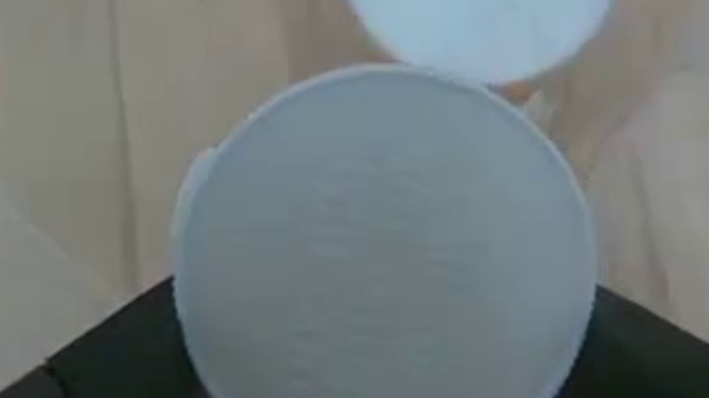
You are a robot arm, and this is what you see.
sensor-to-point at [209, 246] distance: 8.7cm.
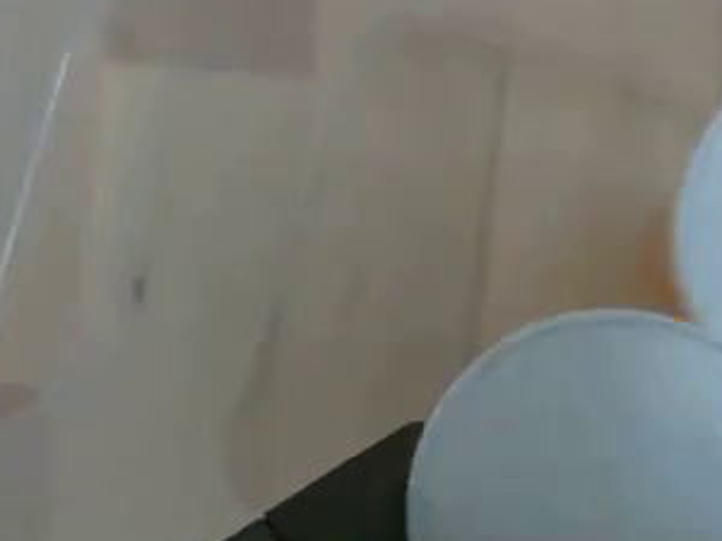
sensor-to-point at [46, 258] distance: 19.0cm.
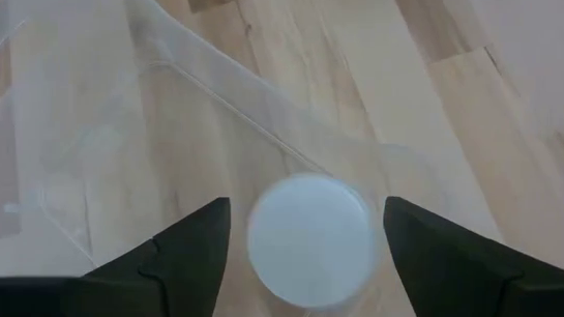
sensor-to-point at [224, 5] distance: 22.7cm.
